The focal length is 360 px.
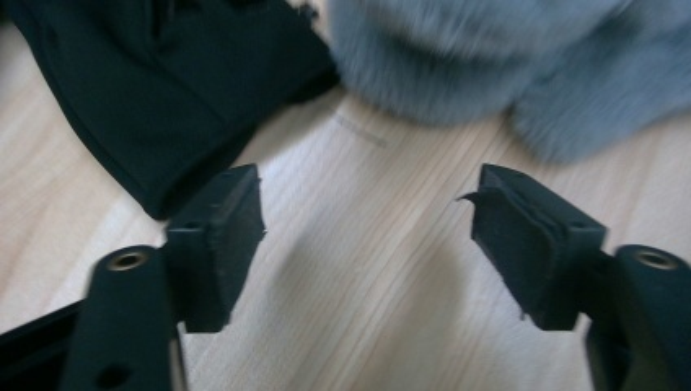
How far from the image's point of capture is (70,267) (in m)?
0.119

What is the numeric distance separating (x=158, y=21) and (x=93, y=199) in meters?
0.073

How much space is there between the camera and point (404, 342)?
0.349 feet

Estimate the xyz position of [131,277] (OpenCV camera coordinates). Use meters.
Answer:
(-0.039, 0.015, 0.064)

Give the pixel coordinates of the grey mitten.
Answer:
(489, 52)

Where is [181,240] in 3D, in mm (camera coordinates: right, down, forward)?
(-32, 9, 68)

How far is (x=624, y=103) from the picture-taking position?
0.384 feet

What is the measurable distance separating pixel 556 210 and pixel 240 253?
68 mm

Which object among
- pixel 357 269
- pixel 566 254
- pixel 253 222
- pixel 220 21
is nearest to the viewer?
pixel 566 254

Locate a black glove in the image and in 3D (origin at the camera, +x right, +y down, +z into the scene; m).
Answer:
[163,82], at (-0.066, -0.041, 0.127)

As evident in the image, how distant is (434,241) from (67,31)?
0.524 feet

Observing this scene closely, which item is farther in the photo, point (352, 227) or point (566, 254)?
point (352, 227)

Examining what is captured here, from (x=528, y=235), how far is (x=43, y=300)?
0.145m

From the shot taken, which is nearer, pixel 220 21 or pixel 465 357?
pixel 465 357

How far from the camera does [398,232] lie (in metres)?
0.120

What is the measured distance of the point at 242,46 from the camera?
0.135 meters

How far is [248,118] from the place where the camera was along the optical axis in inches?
4.85

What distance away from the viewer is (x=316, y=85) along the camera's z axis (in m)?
0.138

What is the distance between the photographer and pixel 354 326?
10.9cm
